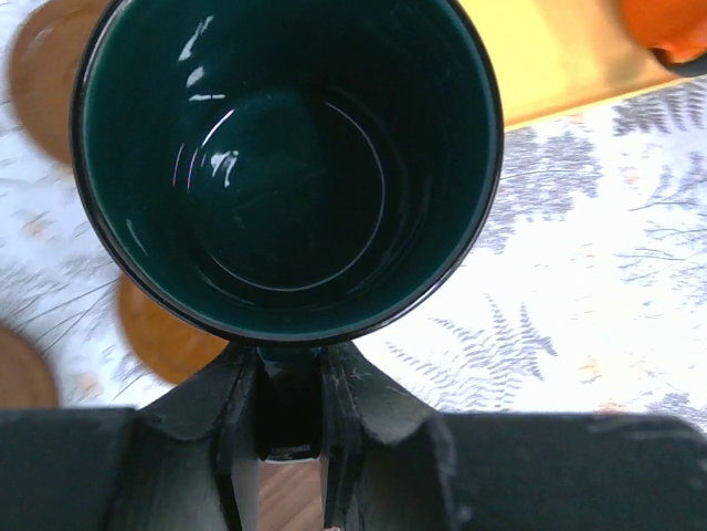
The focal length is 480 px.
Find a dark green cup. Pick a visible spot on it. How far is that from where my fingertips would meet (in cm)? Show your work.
Where the fingertips would meet: at (296, 330), depth ≈ 14.9 cm
Dark green cup: at (286, 124), depth ≈ 15.4 cm
Forward = object depth - fingertip depth = 15.4 - 14.9 = 0.5 cm
Right of the fingertips ≈ -0.3 cm
Down from the fingertips ≈ -6.6 cm
Total distance = sqrt(forward^2 + right^2 + down^2) = sqrt(0.5^2 + (-0.3)^2 + (-6.6)^2) = 6.6 cm
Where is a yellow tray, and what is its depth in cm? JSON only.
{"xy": [569, 61], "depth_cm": 31.6}
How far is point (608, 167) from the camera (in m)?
0.322
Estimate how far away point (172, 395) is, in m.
0.081
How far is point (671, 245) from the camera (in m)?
0.327
